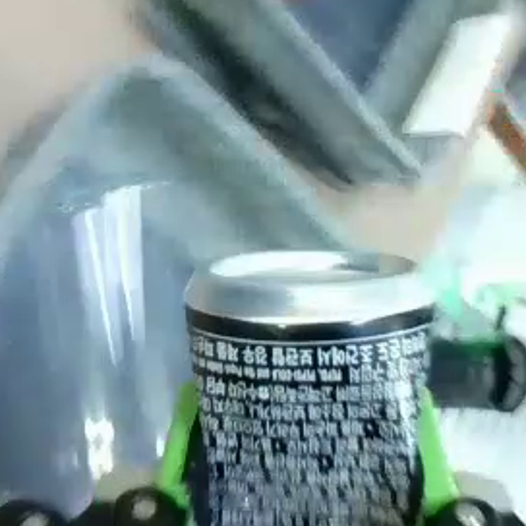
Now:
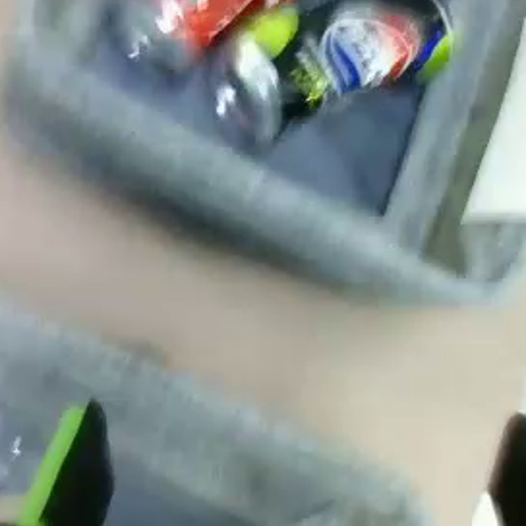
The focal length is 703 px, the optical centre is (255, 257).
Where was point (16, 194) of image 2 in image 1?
[135, 50]
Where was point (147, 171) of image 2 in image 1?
[246, 47]
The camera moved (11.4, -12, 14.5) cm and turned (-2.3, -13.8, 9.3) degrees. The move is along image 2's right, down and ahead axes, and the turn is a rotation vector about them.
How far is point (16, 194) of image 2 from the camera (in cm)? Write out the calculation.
Same point in image 1: (135, 50)
Lens distortion: too large to triangulate
Depth by eye: about 30.3 cm
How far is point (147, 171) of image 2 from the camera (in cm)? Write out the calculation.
Same point in image 1: (246, 47)
Lens distortion: too large to triangulate
Depth by eye: about 26.5 cm
